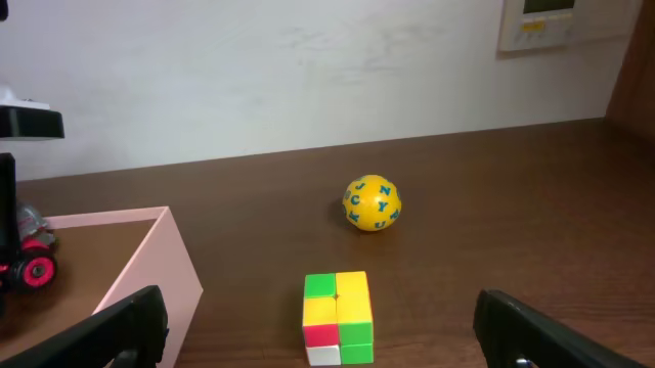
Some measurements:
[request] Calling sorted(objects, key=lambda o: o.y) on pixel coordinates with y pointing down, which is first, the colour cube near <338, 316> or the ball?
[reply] The ball.
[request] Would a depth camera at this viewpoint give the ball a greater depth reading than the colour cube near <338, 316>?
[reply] Yes.
